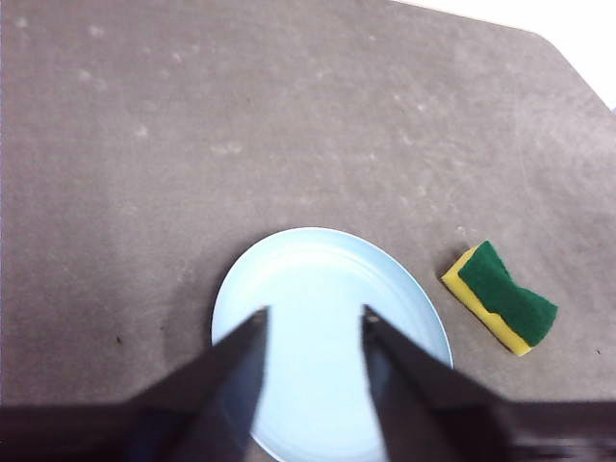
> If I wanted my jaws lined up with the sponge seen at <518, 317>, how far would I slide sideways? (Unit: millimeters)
right 200 mm
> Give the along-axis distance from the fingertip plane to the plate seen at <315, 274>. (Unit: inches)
9.3 in
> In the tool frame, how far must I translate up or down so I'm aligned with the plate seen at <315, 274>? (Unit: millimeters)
down 100 mm
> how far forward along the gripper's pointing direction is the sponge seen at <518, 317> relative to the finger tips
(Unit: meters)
0.262 m
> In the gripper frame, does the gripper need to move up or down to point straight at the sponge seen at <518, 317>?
down
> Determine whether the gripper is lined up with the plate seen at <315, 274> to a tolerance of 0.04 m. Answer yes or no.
no
